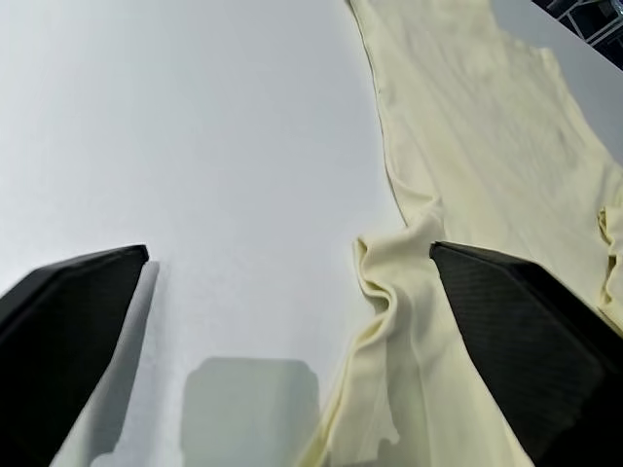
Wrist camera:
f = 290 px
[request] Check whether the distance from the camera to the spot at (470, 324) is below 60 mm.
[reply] no
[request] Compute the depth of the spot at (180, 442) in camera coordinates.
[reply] Depth: 88 mm.
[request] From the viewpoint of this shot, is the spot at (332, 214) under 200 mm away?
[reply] yes
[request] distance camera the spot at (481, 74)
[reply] Maybe 286 mm.
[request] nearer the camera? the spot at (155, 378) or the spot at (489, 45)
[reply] It's the spot at (155, 378).
